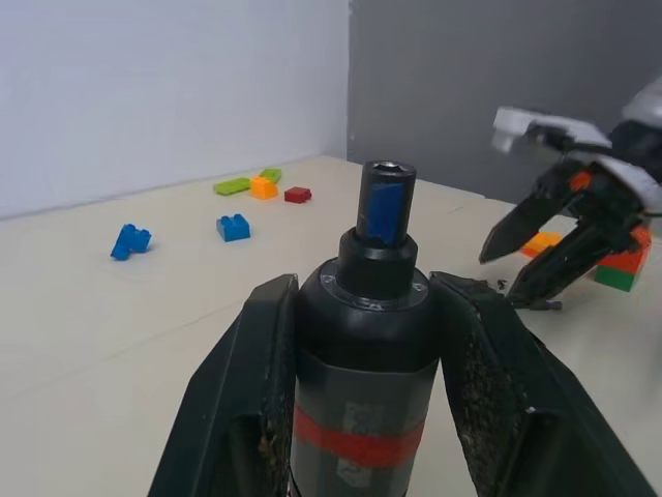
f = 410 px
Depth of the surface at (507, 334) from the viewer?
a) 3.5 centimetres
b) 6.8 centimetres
b)

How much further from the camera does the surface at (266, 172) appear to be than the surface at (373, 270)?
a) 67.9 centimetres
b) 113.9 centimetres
a)

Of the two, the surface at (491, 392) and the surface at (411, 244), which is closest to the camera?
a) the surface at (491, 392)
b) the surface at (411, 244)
a)

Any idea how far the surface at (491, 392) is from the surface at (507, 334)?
1.0 centimetres

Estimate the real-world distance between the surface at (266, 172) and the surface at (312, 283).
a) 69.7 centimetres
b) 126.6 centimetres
a)

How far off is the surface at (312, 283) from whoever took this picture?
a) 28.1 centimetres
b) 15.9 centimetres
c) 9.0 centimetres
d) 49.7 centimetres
c)

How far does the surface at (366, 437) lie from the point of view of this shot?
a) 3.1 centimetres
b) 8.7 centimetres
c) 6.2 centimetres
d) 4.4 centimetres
b)

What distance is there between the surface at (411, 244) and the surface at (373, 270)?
1.1 centimetres

